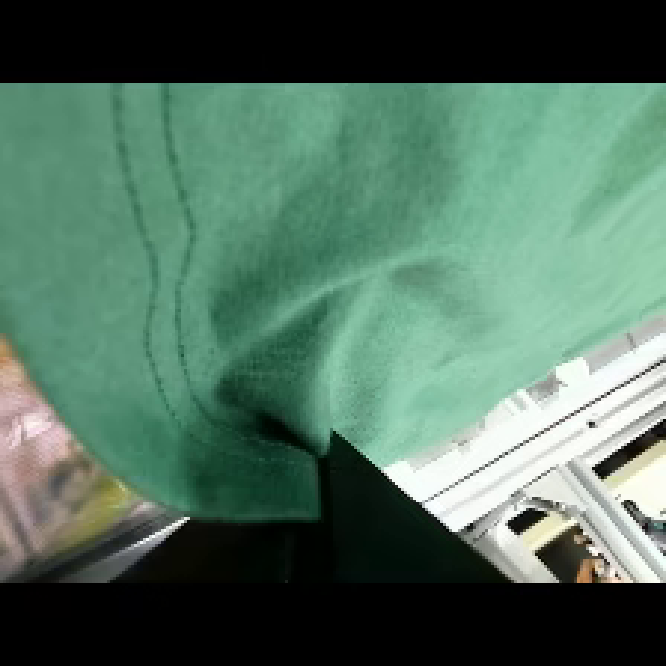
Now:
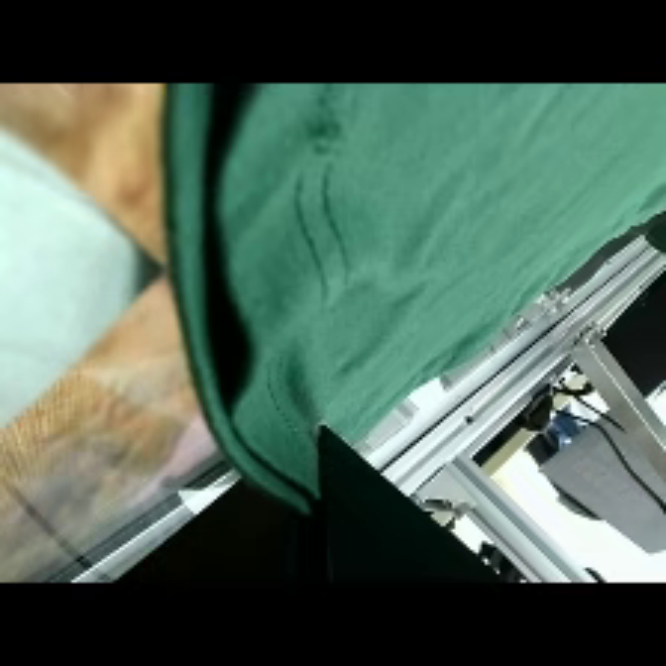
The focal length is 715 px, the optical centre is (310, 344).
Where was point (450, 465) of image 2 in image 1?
[563, 467]
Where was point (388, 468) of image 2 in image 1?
[494, 461]
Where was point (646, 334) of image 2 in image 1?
out of view
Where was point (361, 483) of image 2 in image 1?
on the gripper
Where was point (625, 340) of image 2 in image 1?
out of view
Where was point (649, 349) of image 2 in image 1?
out of view
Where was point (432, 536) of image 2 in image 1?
on the gripper
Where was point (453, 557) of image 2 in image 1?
on the gripper
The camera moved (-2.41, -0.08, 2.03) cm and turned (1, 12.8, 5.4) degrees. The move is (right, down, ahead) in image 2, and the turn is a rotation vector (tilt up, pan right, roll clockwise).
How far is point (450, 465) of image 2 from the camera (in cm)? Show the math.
Same point in image 1: (563, 467)
Lens distortion: small
Corrected for the turn = (563, 467) rotated by (-1, -12.8, -5.4) degrees = (405, 457)
Parallax in x = 405 - 450 = -45 px
Pixels from centre = 405 - 310 = 95 px
Depth = (focal length * move right - pixels from centre * move ahead) / parallax = (715 * (-2.41) - 95 * 2.03) / (-45) = (-1723.15 - 192.85) / (-45) = -1916 / (-45) = 42.6 cm
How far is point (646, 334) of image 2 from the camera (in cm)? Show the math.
Same point in image 1: out of view, so can't triangulate
Estimated depth: about 65.8 cm
